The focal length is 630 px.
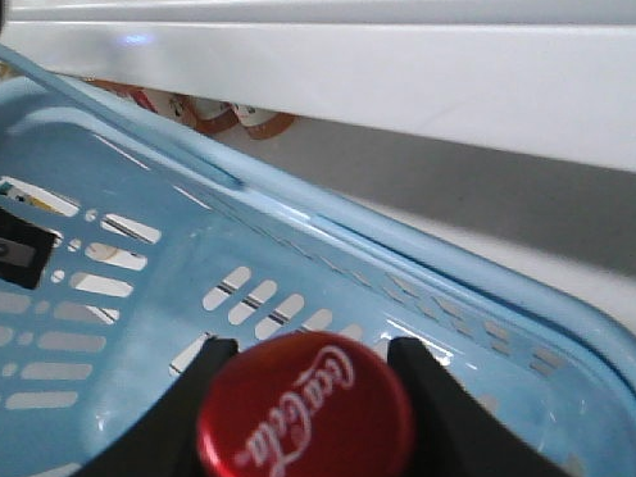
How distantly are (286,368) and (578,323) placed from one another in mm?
74

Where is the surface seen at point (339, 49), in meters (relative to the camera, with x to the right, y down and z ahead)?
(0.006, -0.054, 0.180)

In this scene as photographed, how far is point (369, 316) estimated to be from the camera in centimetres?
36.1

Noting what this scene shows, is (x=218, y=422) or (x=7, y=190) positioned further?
(x=7, y=190)

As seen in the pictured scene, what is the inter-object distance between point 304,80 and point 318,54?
13 millimetres

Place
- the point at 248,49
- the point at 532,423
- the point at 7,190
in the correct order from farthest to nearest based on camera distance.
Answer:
the point at 532,423 > the point at 7,190 > the point at 248,49

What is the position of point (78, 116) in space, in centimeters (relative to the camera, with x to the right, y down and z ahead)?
(-9.4, -4.8, 24.9)

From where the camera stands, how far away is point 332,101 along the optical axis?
196 mm

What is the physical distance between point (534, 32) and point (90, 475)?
11.6 cm

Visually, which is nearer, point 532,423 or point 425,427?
point 425,427

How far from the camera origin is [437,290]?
159mm

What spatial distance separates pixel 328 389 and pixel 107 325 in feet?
1.051

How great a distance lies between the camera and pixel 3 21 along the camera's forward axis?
0.222m

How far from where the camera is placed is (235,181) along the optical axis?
6.81 inches

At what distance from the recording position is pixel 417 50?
0.520ft

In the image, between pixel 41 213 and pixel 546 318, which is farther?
pixel 41 213

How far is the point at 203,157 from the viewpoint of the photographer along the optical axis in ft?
0.583

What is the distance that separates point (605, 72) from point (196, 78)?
0.556 ft

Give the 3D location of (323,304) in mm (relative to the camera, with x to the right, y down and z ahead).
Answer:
(4, 38, 363)

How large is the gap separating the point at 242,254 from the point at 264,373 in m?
0.304

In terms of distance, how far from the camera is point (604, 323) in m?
0.130

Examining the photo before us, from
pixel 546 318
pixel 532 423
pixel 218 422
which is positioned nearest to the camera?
pixel 218 422

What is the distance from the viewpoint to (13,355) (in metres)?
0.330
